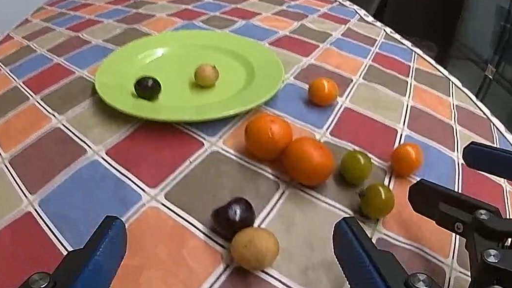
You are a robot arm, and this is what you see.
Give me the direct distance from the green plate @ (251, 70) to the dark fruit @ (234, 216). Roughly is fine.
22 centimetres or so.
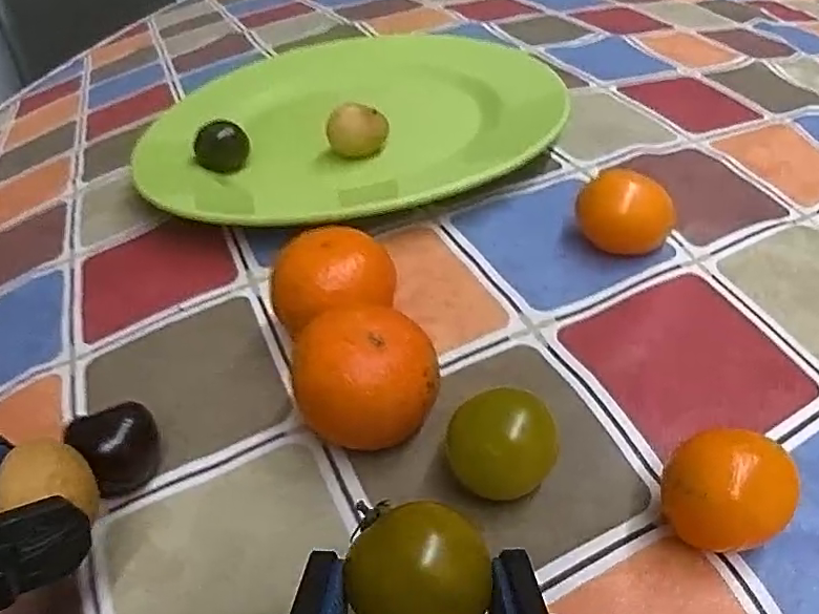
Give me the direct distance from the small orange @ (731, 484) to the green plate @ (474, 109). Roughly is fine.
25 centimetres or so.
